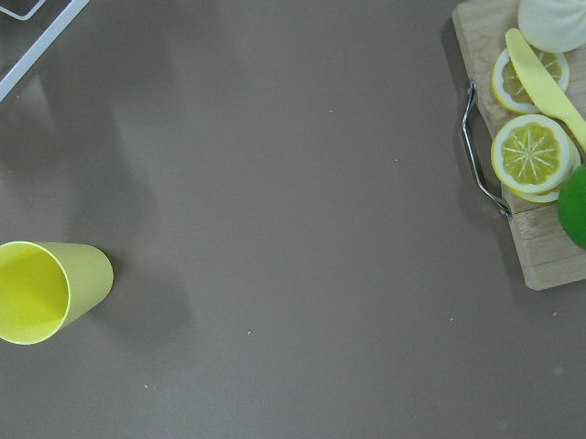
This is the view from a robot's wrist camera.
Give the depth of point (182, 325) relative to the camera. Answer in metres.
~0.385 metres.
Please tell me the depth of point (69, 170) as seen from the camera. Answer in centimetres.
~39.1 centimetres.
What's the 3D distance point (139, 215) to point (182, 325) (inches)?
~4.2 inches.
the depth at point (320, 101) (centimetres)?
~36.7 centimetres.
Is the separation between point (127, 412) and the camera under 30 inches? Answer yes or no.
Yes.
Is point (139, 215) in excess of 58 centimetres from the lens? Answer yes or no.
No.
